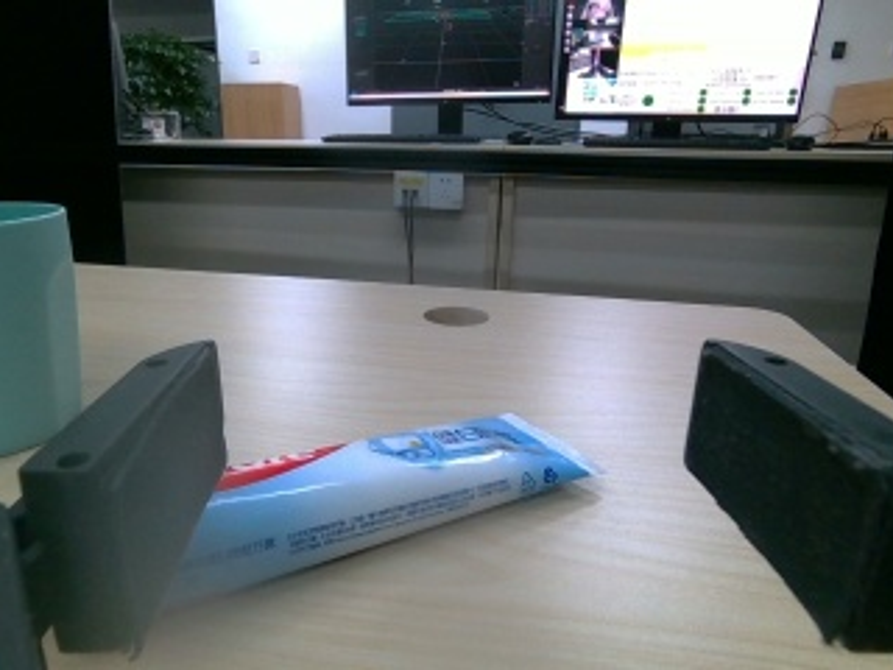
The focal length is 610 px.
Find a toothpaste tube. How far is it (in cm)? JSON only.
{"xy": [311, 506], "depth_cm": 19.0}
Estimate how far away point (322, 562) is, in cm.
19.3
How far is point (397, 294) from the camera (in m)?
0.52
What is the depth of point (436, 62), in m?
1.73
